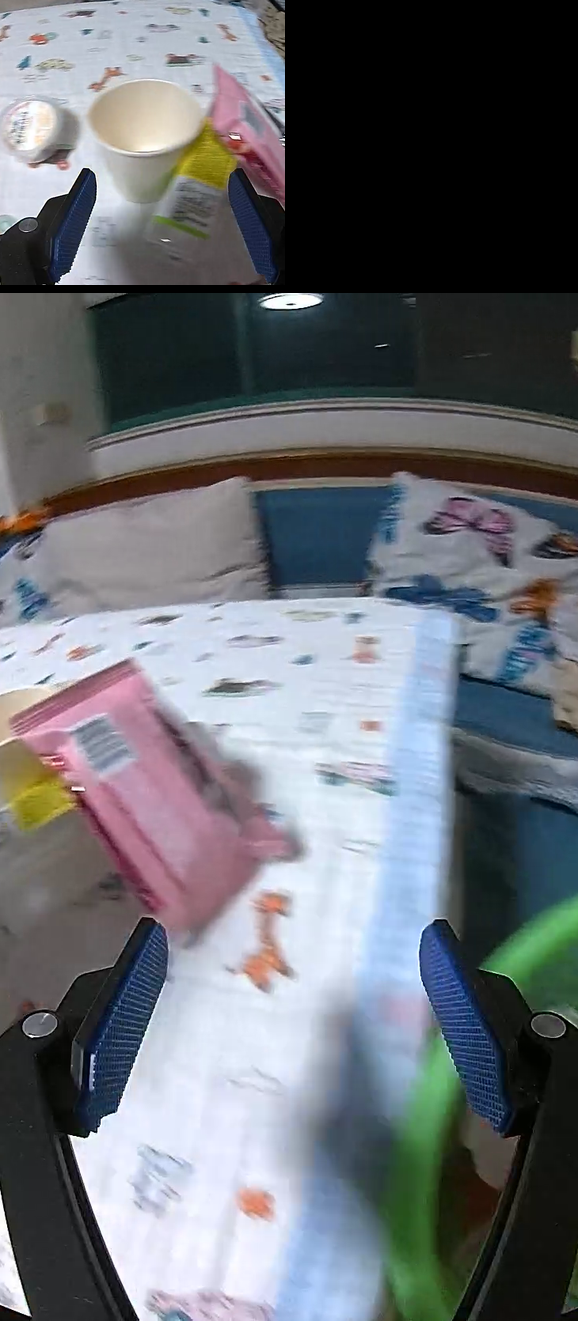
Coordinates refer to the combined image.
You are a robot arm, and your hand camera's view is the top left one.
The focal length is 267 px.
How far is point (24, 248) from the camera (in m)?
0.06
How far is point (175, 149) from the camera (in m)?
0.16
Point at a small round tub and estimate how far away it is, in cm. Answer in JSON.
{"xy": [32, 125], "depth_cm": 22.7}
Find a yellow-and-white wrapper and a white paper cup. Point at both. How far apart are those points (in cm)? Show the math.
Yellow-and-white wrapper: at (198, 186), depth ≈ 17.0 cm
White paper cup: at (145, 133), depth ≈ 20.8 cm
Gap in the image plane ≈ 4.8 cm
Depth gap = 20.8 − 17.0 = 3.8 cm
Straight-line distance = √(gap in the image plane² + depth gap²) = √(4.8² + 3.8²) = 6.1 cm
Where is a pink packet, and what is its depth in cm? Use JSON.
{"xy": [248, 138], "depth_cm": 17.7}
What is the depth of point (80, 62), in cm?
33.6
